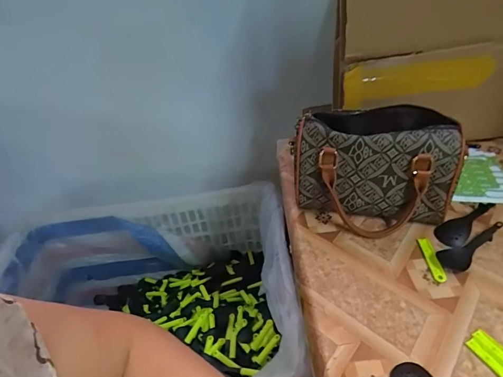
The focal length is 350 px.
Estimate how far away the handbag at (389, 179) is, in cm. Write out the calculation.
Endpoints: (294, 168), (461, 168)
Real span: about 25.2 cm
Apparent span = 461 - 294 = 167 px
Depth = focal length * real span / apparent span = 350 * 25.2 / 167 = 52.8 cm
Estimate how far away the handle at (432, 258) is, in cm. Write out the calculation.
Endpoints: (421, 238), (442, 283)
Real span: about 7.1 cm
Apparent span = sqrt((442 - 421)^2 + (283 - 238)^2) = 50 px
Depth = focal length * real span / apparent span = 350 * 7.1 / 50 = 49.7 cm
